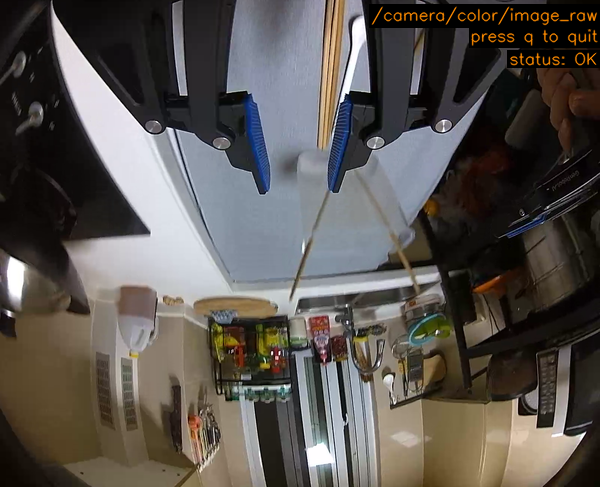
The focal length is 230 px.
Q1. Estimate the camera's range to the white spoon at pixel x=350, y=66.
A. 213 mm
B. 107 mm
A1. A

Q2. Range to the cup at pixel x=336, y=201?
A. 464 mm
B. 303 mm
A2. B

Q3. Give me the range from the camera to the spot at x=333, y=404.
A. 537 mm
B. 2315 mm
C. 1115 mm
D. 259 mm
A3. C

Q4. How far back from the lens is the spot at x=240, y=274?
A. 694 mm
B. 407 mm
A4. A

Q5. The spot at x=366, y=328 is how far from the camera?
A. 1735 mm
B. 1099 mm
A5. B

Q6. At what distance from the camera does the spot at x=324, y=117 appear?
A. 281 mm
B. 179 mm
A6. A

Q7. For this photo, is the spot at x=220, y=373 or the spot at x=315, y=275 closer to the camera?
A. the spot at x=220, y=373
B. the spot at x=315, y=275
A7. B

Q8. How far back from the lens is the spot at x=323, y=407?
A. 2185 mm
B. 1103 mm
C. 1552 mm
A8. B

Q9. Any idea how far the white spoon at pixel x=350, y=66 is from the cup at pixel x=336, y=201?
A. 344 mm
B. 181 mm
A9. B

